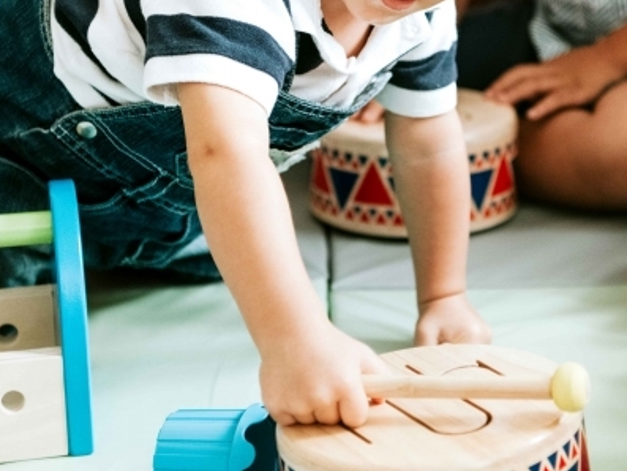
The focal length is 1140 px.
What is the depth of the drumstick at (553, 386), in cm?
57.8
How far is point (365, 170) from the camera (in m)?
1.103
